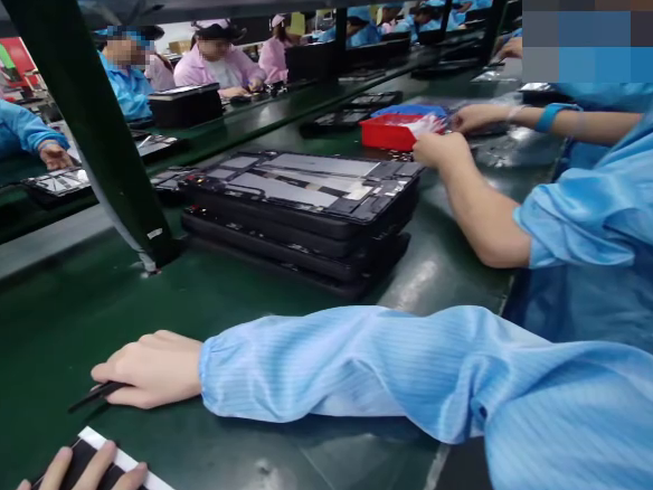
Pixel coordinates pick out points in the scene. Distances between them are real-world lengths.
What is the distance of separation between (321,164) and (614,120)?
59.9cm

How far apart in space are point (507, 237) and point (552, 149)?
52.3 cm

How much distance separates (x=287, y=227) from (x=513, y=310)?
0.429 meters

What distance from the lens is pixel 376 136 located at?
32.24 inches

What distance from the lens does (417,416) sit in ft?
0.881

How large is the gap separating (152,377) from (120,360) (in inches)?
1.31

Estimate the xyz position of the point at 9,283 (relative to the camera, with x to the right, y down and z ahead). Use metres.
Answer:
(-0.450, 0.077, 0.398)

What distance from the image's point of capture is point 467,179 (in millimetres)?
511

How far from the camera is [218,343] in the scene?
27.9 centimetres

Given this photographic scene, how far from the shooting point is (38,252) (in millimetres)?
463

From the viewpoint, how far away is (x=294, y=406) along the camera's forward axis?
25.0cm

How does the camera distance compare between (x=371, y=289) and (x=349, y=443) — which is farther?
(x=371, y=289)

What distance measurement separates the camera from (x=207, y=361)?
10.55 inches

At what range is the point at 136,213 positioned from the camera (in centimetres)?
35.9

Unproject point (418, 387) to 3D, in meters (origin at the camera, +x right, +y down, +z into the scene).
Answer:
(0.055, 0.124, 0.266)

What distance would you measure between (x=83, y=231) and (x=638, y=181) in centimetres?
69.6

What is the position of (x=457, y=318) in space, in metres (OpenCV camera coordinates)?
(0.088, 0.070, 0.298)

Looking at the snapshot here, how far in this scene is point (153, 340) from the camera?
0.923ft

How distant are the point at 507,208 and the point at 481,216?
27mm
